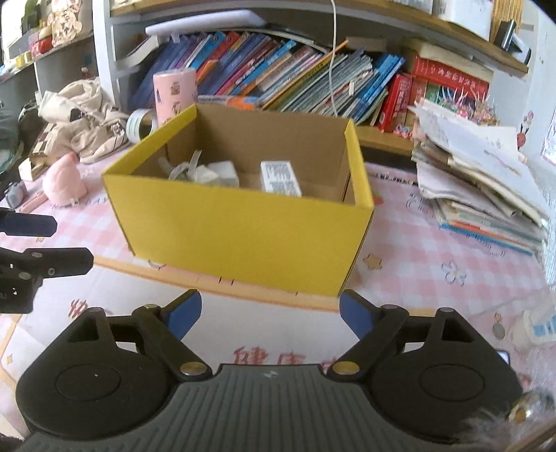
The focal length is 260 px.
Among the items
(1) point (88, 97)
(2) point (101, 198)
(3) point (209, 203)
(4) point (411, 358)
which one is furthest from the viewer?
(1) point (88, 97)

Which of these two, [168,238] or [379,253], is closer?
[168,238]

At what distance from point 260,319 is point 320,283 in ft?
0.227

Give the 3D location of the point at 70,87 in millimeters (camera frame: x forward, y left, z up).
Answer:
(438, 505, 366)

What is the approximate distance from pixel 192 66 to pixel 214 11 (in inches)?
6.49

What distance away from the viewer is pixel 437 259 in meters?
0.307

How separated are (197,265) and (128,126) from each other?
39.5cm

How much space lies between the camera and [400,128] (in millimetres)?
520

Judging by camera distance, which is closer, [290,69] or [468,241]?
[468,241]

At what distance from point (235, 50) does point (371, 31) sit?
336mm

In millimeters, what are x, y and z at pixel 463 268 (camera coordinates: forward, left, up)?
(295, -283, -54)

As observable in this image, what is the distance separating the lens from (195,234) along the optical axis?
23.5cm

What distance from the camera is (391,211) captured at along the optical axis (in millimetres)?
379

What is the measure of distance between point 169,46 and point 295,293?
1.986 ft

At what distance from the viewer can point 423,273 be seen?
0.952 ft

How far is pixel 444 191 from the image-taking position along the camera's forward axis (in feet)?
1.051

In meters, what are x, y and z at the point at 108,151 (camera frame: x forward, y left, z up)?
(0.480, 0.356, 0.178)

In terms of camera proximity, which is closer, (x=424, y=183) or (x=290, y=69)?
(x=424, y=183)

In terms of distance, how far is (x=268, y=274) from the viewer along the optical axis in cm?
25.6

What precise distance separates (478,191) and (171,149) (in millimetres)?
475

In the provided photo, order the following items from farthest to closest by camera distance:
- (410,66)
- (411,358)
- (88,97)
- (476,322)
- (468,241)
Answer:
(88,97) → (410,66) → (468,241) → (476,322) → (411,358)

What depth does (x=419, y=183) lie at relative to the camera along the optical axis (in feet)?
1.159

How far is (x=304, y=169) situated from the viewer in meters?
0.404
